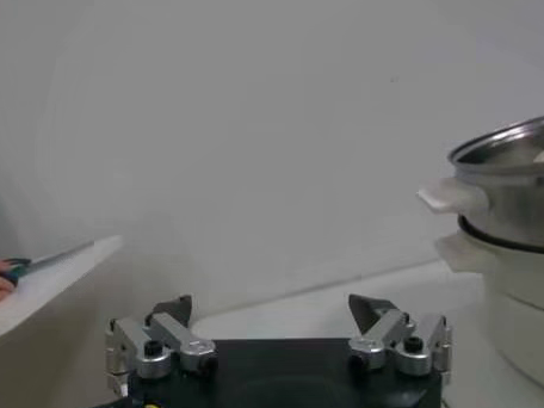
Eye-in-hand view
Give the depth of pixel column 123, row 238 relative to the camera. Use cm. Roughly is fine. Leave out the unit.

75

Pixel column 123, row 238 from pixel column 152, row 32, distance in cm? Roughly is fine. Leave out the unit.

38

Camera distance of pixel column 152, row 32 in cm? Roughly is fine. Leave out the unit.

68

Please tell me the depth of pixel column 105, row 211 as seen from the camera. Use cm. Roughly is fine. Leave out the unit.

74

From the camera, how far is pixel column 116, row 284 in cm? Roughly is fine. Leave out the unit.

76

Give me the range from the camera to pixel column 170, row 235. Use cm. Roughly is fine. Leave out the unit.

74

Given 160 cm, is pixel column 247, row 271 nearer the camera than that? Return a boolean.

True

